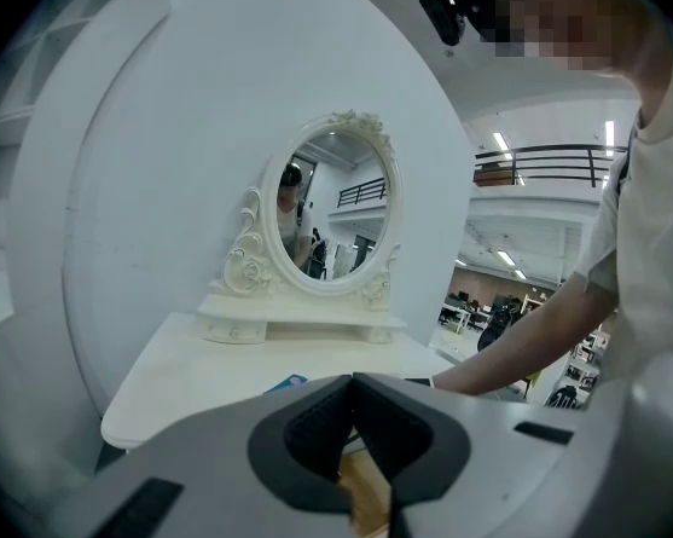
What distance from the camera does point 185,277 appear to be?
1.618 feet

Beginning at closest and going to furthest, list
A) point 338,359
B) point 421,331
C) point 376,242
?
point 338,359, point 376,242, point 421,331

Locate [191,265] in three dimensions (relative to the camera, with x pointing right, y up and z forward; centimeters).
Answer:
(-45.4, 1.8, 49.8)

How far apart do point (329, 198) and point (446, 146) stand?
0.805 metres

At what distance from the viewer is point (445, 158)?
85.2 centimetres

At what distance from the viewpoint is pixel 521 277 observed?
3.581 metres

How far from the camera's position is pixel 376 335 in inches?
26.40

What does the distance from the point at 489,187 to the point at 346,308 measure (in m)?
3.230

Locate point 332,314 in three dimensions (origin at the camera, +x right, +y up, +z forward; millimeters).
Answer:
(-14, -159, 621)

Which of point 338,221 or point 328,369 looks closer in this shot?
point 328,369

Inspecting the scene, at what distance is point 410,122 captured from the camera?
696 mm

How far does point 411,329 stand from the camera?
0.954 metres

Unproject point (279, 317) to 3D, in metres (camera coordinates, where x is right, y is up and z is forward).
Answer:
(-0.160, -0.133, 0.491)

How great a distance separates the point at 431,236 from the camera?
35.15 inches

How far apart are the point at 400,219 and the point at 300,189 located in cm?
43.0

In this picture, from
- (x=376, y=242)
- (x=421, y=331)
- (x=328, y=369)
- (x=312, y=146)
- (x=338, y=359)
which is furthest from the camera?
(x=421, y=331)

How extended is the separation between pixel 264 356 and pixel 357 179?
0.697 m

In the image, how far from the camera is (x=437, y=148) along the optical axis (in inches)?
31.84

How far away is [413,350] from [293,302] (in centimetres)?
52.3

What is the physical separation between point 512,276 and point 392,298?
17.917 ft

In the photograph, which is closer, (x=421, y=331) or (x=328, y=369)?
(x=328, y=369)

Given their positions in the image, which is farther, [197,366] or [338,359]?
[338,359]

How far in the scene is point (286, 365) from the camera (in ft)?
1.366
